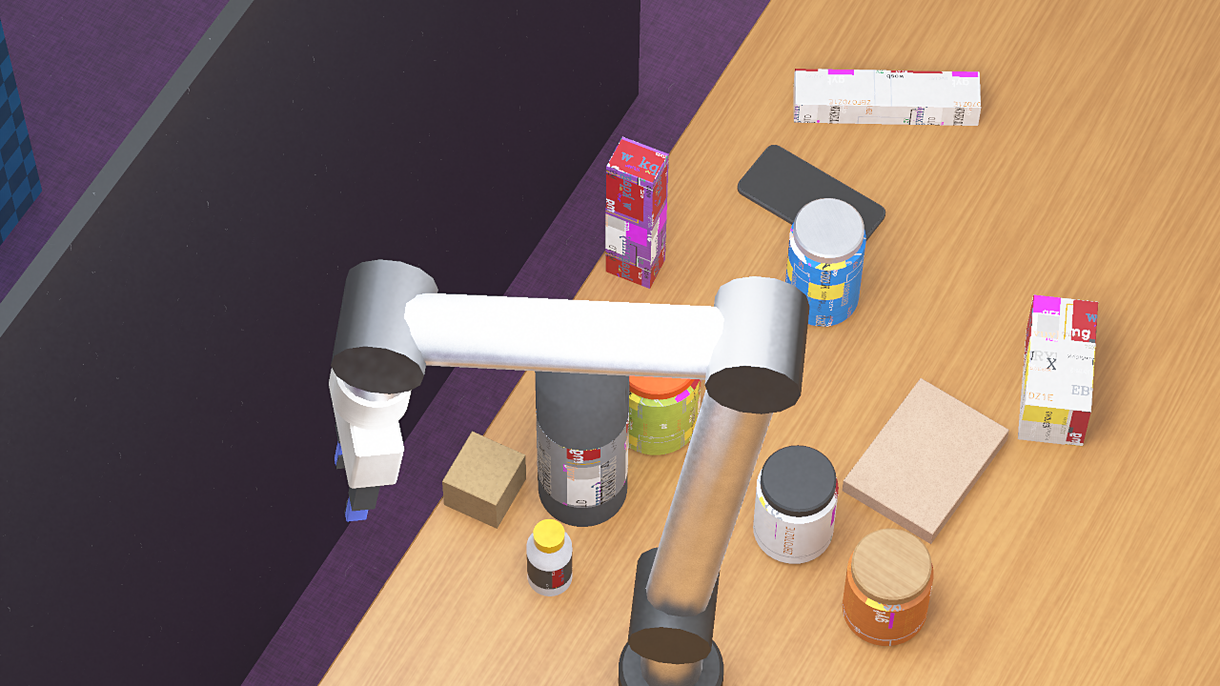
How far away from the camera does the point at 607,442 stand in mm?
3349

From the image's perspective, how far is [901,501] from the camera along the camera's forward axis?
3.47 meters

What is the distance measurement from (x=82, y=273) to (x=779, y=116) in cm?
80.2

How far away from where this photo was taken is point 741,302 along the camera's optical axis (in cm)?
282.1

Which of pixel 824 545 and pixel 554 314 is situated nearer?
pixel 554 314

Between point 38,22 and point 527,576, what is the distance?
1654 mm

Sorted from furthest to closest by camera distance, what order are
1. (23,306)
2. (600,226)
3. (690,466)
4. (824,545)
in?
1. (600,226)
2. (824,545)
3. (23,306)
4. (690,466)

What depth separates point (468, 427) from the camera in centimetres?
449.0

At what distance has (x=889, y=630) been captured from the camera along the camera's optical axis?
338.2 cm

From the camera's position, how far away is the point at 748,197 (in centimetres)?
367.1

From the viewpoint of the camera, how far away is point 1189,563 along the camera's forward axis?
346.5 cm

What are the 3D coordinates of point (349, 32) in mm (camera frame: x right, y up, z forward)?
(-268, 319, 3672)

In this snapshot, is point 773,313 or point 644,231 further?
point 644,231

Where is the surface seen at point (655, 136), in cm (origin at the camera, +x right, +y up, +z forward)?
(6.0, 27.3, 471.5)

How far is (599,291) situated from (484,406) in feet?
2.98

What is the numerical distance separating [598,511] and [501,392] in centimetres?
107.0

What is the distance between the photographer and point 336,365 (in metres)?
2.89
